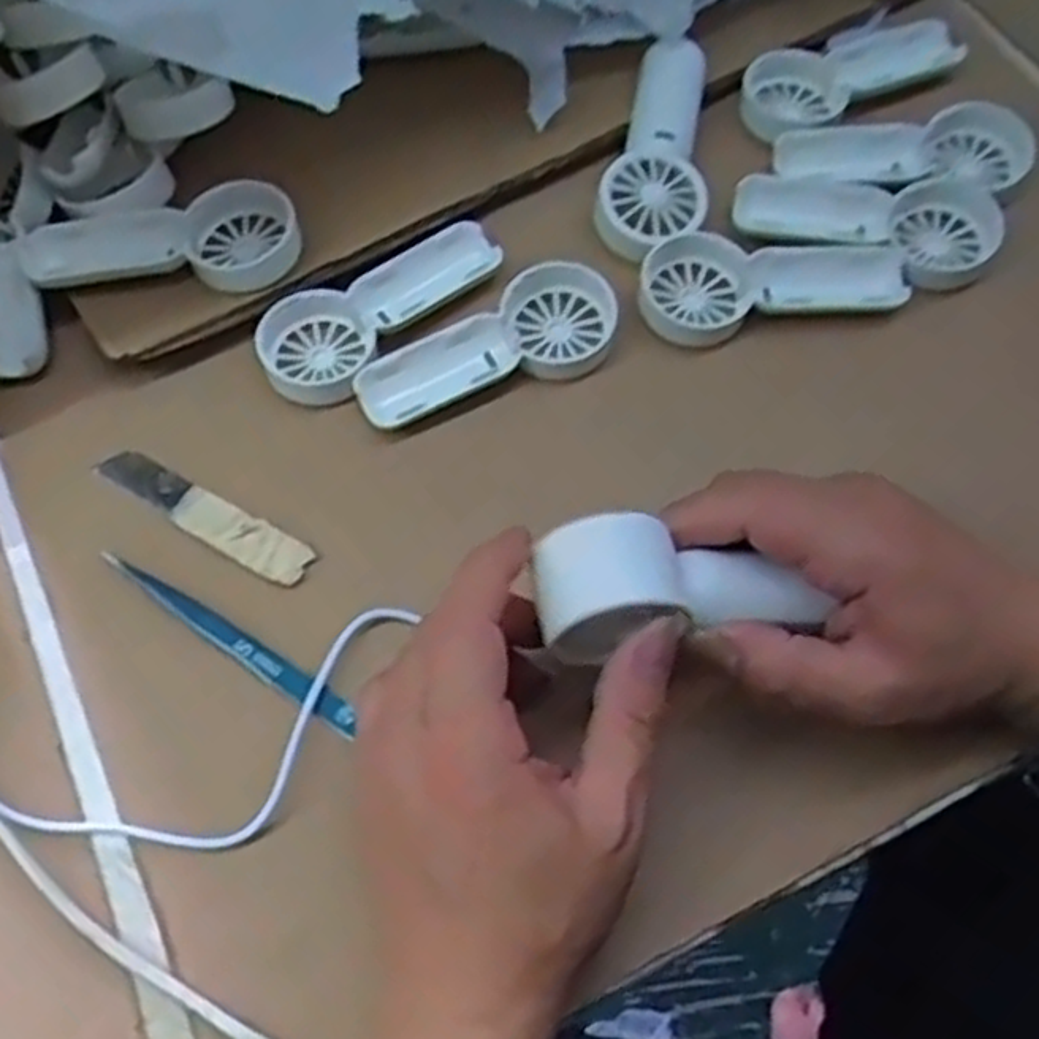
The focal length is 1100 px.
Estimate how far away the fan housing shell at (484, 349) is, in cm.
45.6
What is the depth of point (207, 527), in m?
0.435
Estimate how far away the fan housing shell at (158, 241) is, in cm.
46.2
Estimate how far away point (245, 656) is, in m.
0.407
